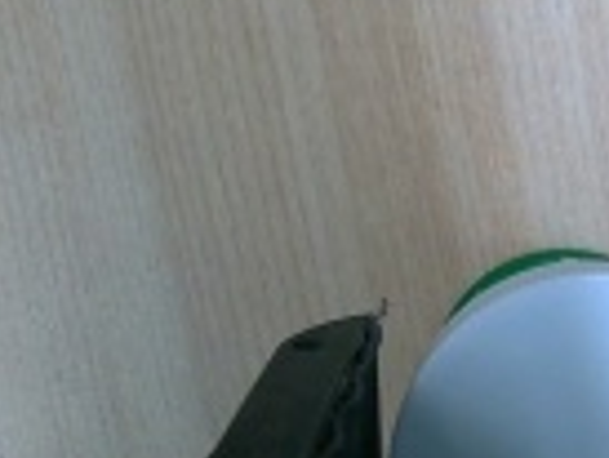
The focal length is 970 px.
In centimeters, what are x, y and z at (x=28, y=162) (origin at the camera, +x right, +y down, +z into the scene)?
(-3.9, -0.9, 15.5)

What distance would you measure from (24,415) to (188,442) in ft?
0.083

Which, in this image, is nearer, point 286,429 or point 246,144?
point 286,429

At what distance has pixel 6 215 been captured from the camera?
0.156 m

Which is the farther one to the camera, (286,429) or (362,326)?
(362,326)

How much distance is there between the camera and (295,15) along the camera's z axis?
5.74 inches

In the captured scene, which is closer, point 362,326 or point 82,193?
point 362,326

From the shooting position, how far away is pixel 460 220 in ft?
0.465

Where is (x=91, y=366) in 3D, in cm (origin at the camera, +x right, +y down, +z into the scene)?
(-3.1, 2.1, 15.4)

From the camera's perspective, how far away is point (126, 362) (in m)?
0.153

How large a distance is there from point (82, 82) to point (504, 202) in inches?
2.52

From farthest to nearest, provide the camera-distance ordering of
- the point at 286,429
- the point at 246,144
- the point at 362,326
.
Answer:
the point at 246,144, the point at 362,326, the point at 286,429

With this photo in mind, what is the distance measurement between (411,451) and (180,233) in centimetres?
7.5

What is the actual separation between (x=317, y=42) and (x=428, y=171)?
0.024 metres

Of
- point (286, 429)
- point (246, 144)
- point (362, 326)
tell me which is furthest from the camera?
point (246, 144)

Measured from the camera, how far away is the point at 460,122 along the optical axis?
5.56 inches

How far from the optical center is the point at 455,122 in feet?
0.464

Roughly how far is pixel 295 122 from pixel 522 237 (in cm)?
3.7

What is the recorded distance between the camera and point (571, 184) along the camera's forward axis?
0.453ft

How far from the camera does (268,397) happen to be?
0.087 metres

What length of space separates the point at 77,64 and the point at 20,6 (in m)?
0.011

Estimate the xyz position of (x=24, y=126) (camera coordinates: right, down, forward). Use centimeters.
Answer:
(-4.0, -1.4, 15.5)

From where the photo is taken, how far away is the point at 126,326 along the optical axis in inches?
6.02
